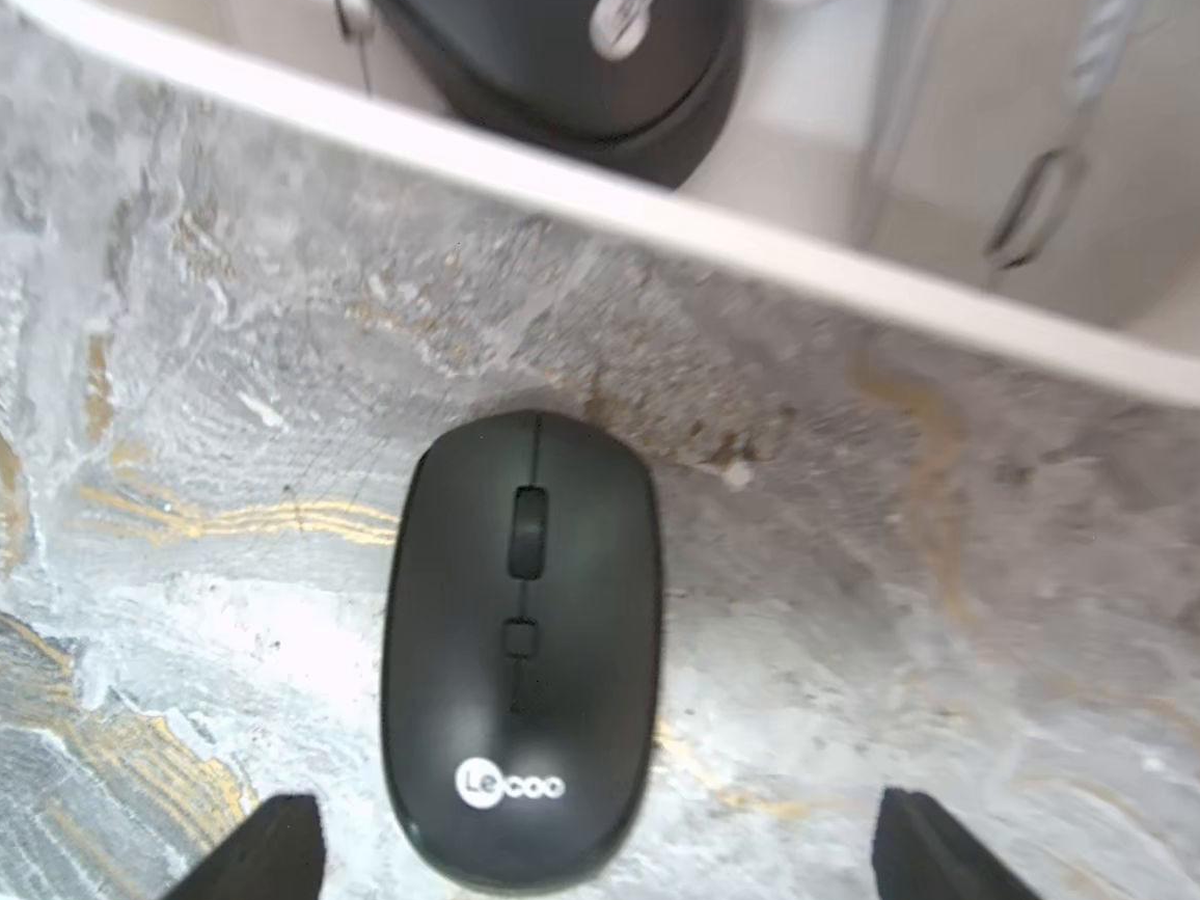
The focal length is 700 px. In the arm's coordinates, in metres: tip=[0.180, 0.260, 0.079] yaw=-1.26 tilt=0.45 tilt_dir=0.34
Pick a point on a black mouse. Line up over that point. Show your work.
Black mouse: pixel (523, 585)
Going straight down, the gripper lands at: (612, 699)
Error right in the image ≈ -0.018 m
Error up in the image ≈ 0.022 m
Image right, in the arm's axes = (cos(yaw), sin(yaw)) = (cos(-1.26), sin(-1.26)) = (0.306, -0.952)
Image up, in the arm's axes = (-sin(yaw), cos(yaw)) = (0.952, 0.306)
Move = error right × image right + error up × image up = -0.018 × (0.306, -0.952) + 0.022 × (0.952, 0.306) = (0.015, 0.024) m
Goal = tip + move = (0.180, 0.260) + (0.015, 0.024) = (0.195, 0.284) m
Length of the move = √(0.015² + 0.024²) = 0.028 m
Lined up already (within 0.02 m)? 0.028 ≥ 0.02, so no
